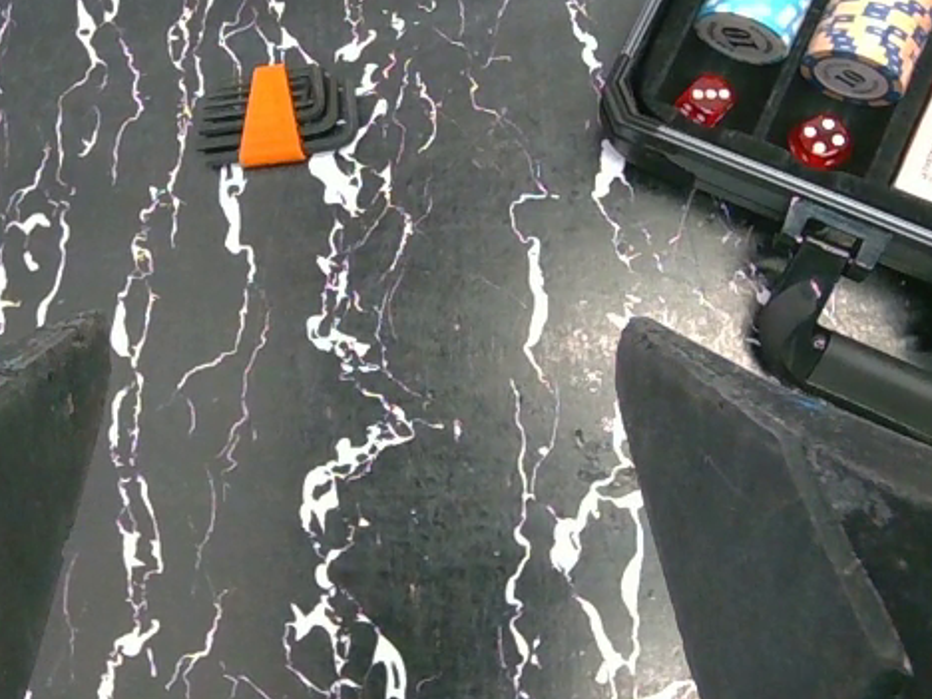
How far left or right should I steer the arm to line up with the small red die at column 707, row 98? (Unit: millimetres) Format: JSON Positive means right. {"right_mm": 141}
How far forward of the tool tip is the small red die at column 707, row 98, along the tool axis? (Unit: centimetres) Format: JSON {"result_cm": 18.7}
